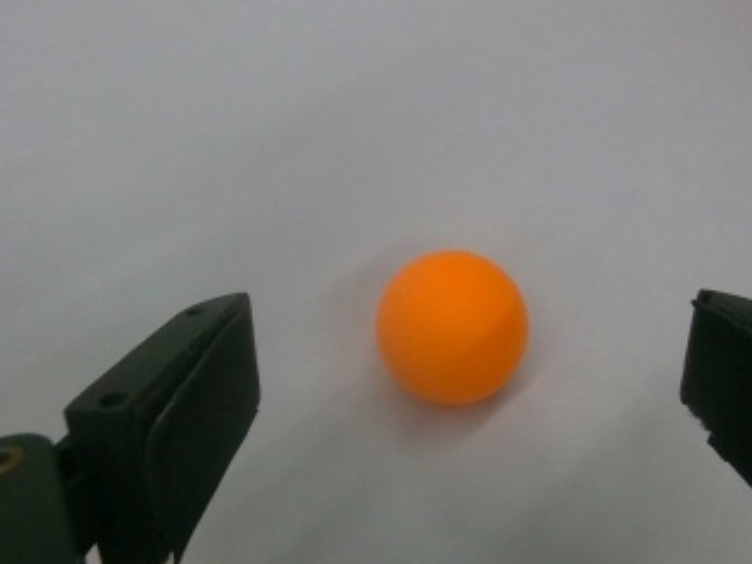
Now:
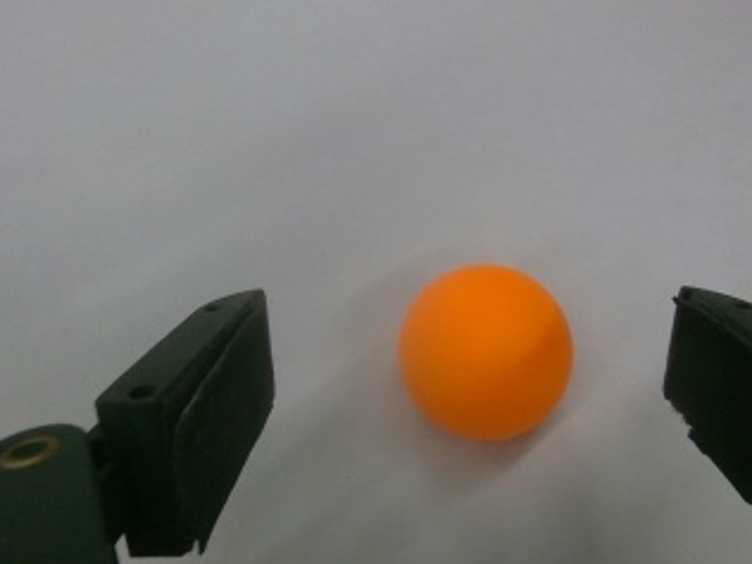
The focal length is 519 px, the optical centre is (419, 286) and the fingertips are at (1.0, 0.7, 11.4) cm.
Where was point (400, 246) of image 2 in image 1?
[376, 237]
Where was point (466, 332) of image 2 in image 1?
[435, 312]
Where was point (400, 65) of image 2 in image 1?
[381, 66]
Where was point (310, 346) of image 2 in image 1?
[294, 332]
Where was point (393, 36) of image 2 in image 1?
[375, 39]
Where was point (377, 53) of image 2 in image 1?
[359, 55]
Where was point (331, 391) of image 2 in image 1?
[314, 372]
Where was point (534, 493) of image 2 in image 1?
[499, 451]
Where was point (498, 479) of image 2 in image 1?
[466, 438]
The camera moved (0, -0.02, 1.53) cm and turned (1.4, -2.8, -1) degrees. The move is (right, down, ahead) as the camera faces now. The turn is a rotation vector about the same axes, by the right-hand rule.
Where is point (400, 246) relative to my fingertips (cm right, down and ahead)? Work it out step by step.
Match in image 1: (376, 237)
Lens distortion: small
Without the rotation = (376, 237) rotated by (-1.4, 2.8, 1) degrees = (402, 249)
Parallax in y = 249 - 246 = 3 px, too small to triangulate
Depth by eye: about 15.3 cm
Right of the camera = (x - centre x) * depth / focal length = (400 - 419) * 15.3 / 519 = -0.6 cm
Down from the camera = (y - centre y) * depth / focal length = (246 - 286) * 15.3 / 519 = -1.2 cm
Offset = (right, down, depth) - fingertips = (-0.6, -1.2, 15.3) - (1.0, 0.7, 11.4) = (-1.6, -1.9, 3.9) cm
If I closed now, would that point be between the fingertips? no
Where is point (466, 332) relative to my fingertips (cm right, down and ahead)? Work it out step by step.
Match in image 1: (435, 312)
Lens distortion: small
Without the rotation = (435, 312) rotated by (-1.4, 2.8, 1) degrees = (460, 325)
Parallax in y = 325 - 332 = -7 px, too small to triangulate
Depth by eye: about 10.6 cm
Right of the camera = (x - centre x) * depth / focal length = (466 - 419) * 10.6 / 519 = 1.0 cm
Down from the camera = (y - centre y) * depth / focal length = (332 - 286) * 10.6 / 519 = 0.9 cm
Offset = (right, down, depth) - fingertips = (1.0, 0.9, 10.6) - (1.0, 0.7, 11.4) = (0.0, 0.2, -0.8) cm
If I closed now, would that point be between the fingertips? yes
